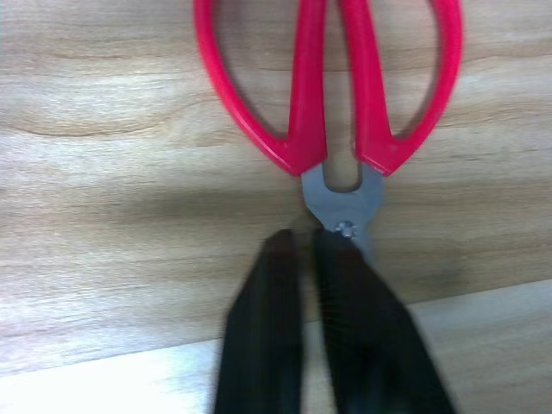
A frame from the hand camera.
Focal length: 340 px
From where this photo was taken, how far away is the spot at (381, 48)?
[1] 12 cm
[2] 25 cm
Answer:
[1] 12 cm
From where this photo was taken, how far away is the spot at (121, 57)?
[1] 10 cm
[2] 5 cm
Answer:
[1] 10 cm
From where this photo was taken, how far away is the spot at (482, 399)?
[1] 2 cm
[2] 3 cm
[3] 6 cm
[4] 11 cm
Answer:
[4] 11 cm
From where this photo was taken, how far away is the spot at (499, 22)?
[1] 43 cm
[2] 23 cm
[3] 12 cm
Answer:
[3] 12 cm
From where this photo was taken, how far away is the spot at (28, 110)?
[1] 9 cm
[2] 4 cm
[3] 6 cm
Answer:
[1] 9 cm
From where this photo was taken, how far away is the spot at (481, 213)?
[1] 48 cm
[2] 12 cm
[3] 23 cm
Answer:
[2] 12 cm
